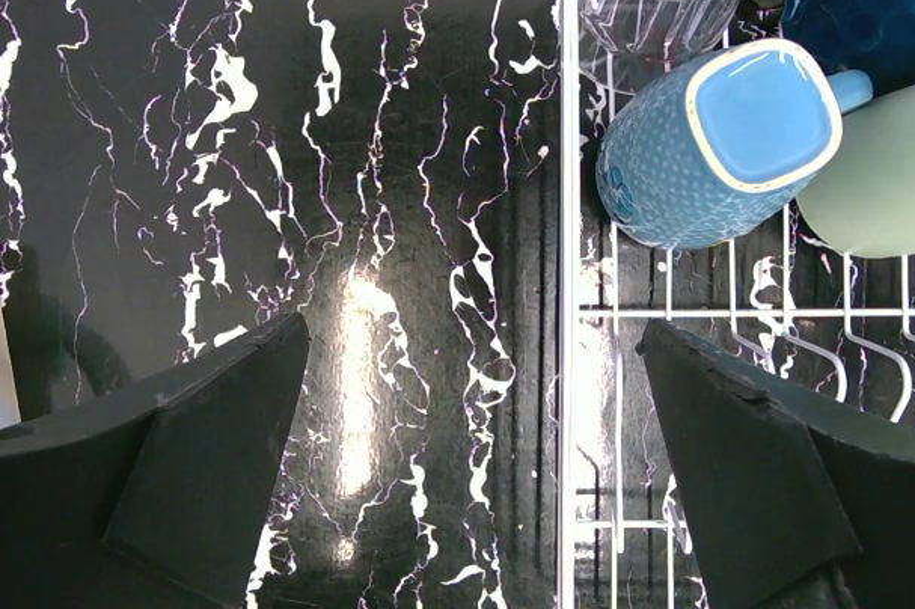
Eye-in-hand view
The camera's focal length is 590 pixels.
20 centimetres forward along the gripper axis — would that still leave it short of the green tumbler? No.
Is the pointing axis of your fingers within 4 centimetres of the light blue mug? No.
distance left right from fingers to the green tumbler, in cm? Answer in a sentence. The lateral shift required before the jaws line up with the green tumbler is 16.6 centimetres right.
How far does the TCP still need to travel forward to reach the level of the light blue mug, in cm? Answer in a sentence. Moving straight along its axis, the tool tip reaches the level of the light blue mug after 7.5 centimetres.
